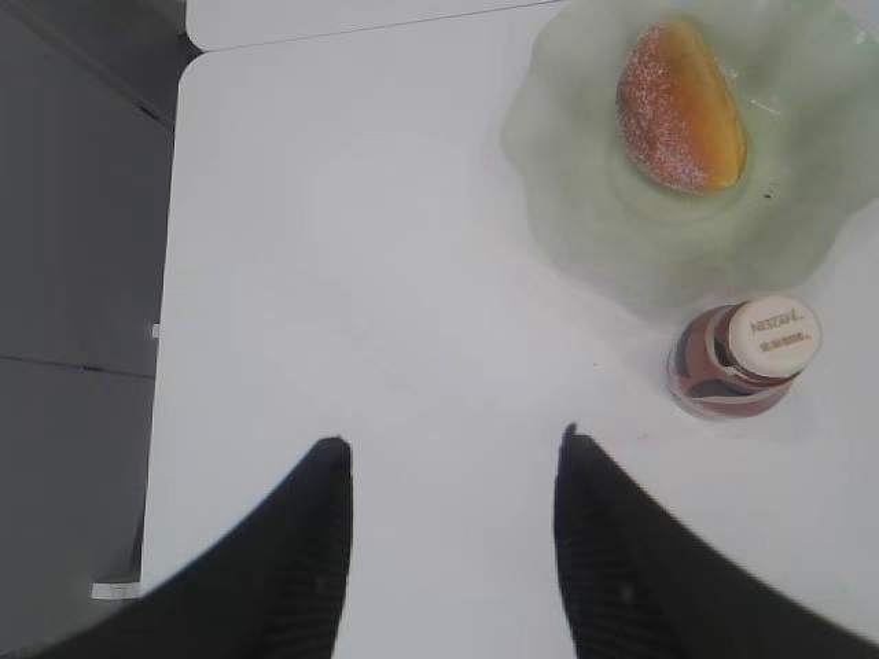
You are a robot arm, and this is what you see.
sideways and vertical correction to aim the gripper at the plate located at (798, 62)? Round it. Say it as you would aloud.
Right twenty-one centimetres / up six centimetres.
Robot, how far are your fingertips from the bread? Round it. Say it as you would aloud.
Thirty-four centimetres.
How far ahead of the fingertips, along the gripper's axis, is the plate? Round it. Say it as you would aloud.
Thirty-four centimetres.
